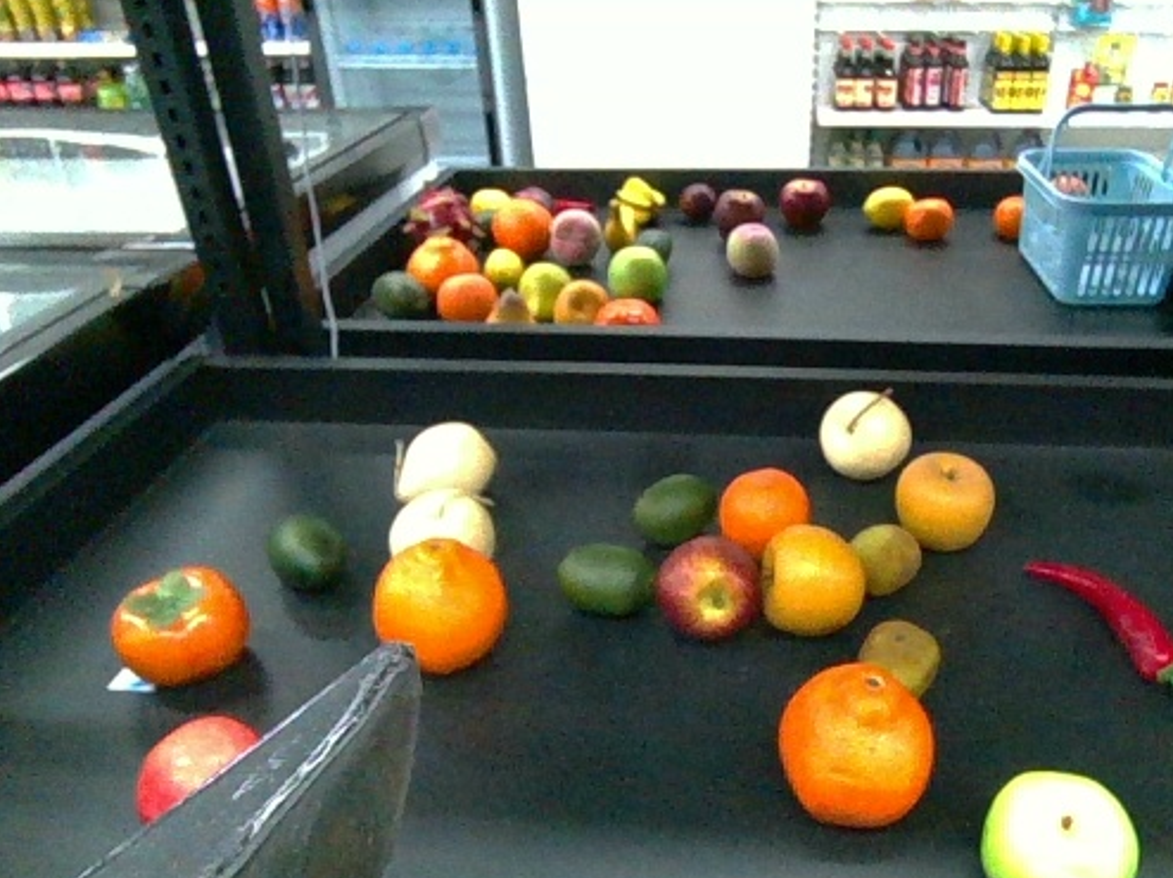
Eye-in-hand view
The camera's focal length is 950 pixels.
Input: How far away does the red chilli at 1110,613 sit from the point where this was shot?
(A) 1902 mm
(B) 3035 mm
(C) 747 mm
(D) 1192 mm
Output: (C)
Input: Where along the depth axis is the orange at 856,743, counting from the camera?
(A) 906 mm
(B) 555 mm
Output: (B)
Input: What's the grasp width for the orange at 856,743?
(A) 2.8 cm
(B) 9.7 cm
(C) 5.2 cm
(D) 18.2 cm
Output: (B)
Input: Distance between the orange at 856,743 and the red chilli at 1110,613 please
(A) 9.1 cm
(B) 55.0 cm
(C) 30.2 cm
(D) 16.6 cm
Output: (C)
